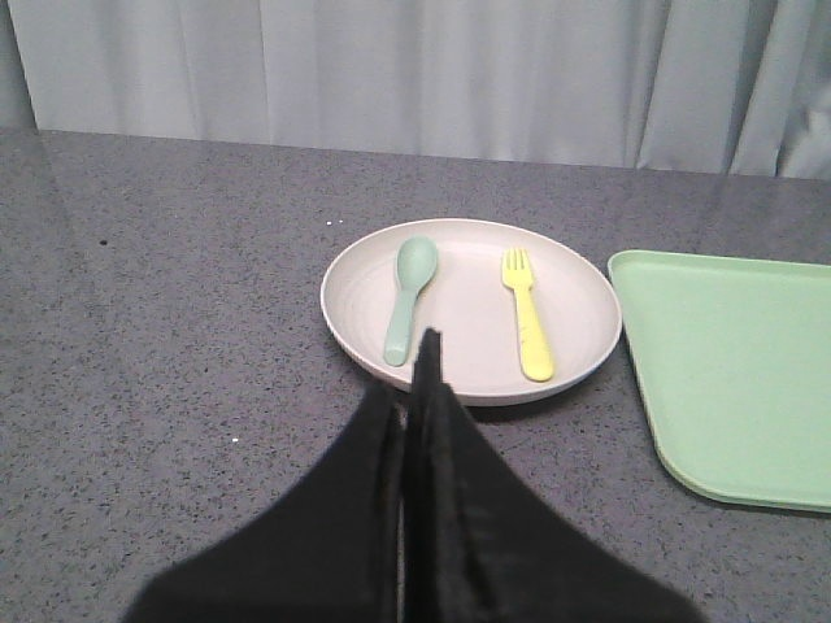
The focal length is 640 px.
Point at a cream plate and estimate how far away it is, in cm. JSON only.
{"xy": [465, 304], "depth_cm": 51.6}
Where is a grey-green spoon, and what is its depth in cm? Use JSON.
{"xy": [417, 260], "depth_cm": 53.4}
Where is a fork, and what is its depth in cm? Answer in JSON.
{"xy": [517, 278], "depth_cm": 53.3}
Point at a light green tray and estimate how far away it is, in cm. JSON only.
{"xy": [729, 334], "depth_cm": 50.3}
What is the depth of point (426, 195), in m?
0.693
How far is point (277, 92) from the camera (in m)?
0.748
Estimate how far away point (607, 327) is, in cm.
46.9
